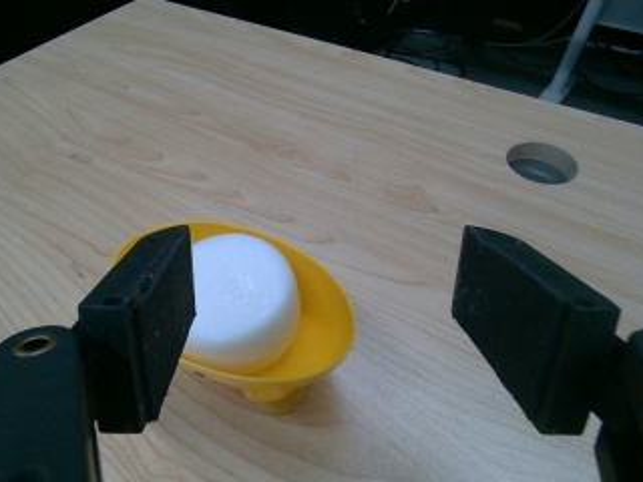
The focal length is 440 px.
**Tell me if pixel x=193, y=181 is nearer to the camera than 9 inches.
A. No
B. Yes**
A

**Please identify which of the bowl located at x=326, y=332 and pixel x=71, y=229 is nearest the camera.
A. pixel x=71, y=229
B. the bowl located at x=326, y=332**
B

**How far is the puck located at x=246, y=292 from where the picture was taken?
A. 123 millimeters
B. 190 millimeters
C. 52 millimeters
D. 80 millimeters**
B

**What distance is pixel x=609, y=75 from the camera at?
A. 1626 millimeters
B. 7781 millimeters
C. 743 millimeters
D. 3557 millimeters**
A

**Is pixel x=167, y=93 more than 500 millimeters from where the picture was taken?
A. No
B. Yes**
A

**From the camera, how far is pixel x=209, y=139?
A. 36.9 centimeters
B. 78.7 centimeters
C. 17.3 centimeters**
A

